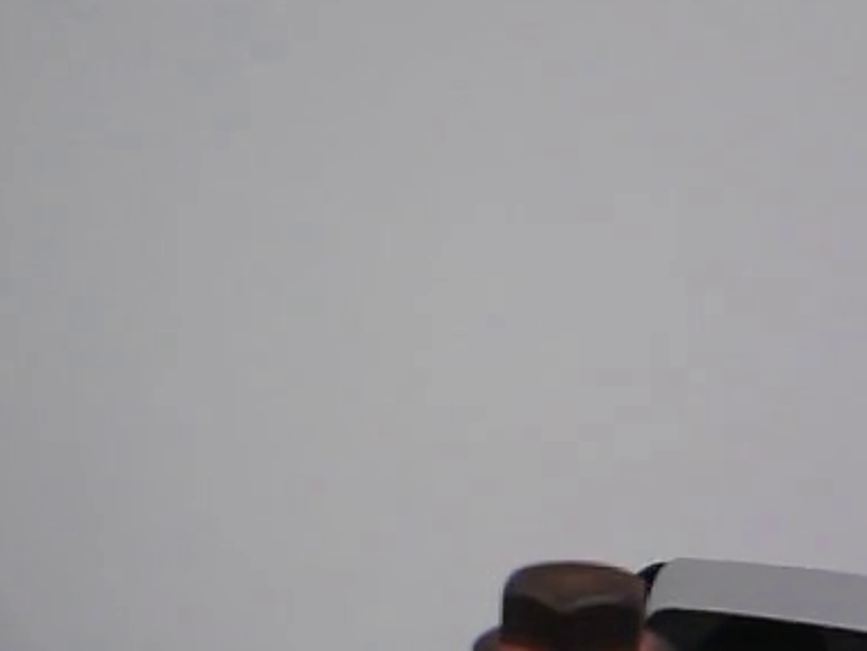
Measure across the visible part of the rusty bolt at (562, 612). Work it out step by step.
Physical size ≈ 1.4 cm
Endpoints: (501, 612), (642, 612)
Apparent size = 642 − 501 = 141 px
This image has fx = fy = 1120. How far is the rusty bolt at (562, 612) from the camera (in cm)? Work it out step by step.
Depth = focal length × physical size / apparent size = 1120 × 1.4 / 141 = 11.1 cm
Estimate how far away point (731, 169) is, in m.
0.60
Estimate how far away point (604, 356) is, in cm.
62.8
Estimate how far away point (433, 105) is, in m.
0.63
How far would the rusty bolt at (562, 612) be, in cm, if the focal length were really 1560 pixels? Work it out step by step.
Depth = focal length × physical size / apparent size = 1560 × 1.4 / 141 = 15.5 cm
